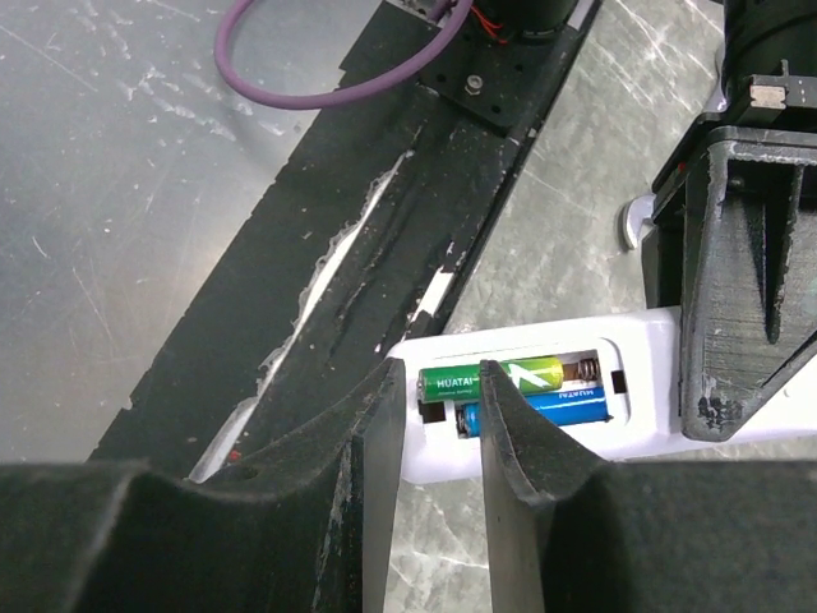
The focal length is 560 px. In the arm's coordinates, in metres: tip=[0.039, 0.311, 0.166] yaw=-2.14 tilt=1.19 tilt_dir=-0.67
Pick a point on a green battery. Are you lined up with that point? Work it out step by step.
Green battery: at (448, 383)
Going straight down, the gripper lands at: (430, 381)
Gap right in the picture ~ 0.006 m
Gap up in the picture ~ 0.000 m
Picture right, in the arm's axes = (cos(yaw), sin(yaw)) = (cos(-2.14), sin(-2.14)) = (-0.539, -0.842)
Picture up, in the arm's axes = (-sin(yaw), cos(yaw)) = (0.842, -0.539)
Move = gap right * picture right + gap up * picture up = 0.006 * (-0.539, -0.842) + 0.000 * (0.842, -0.539) = (-0.003, -0.005) m
Goal = tip + move = (0.039, 0.311) + (-0.003, -0.005) = (0.036, 0.306) m
Length of the move = sqrt((-0.003)**2 + (-0.005)**2) = 0.006 m
Lined up (within 0.02 m)? 0.006 < 0.02, so yes
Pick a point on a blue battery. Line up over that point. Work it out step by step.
Blue battery: at (576, 408)
Going straight down, the gripper lands at: (430, 381)
Gap right in the picture ~ 0.042 m
Gap up in the picture ~ -0.006 m
Picture right, in the arm's axes = (cos(yaw), sin(yaw)) = (cos(-2.14), sin(-2.14)) = (-0.539, -0.842)
Picture up, in the arm's axes = (-sin(yaw), cos(yaw)) = (0.842, -0.539)
Move = gap right * picture right + gap up * picture up = 0.042 * (-0.539, -0.842) + (-0.006) * (0.842, -0.539) = (-0.028, -0.032) m
Goal = tip + move = (0.039, 0.311) + (-0.028, -0.032) = (0.011, 0.279) m
Length of the move = sqrt((-0.028)**2 + (-0.032)**2) = 0.043 m
Lined up to begin with (within 0.02 m)? 0.043 >= 0.02, so no
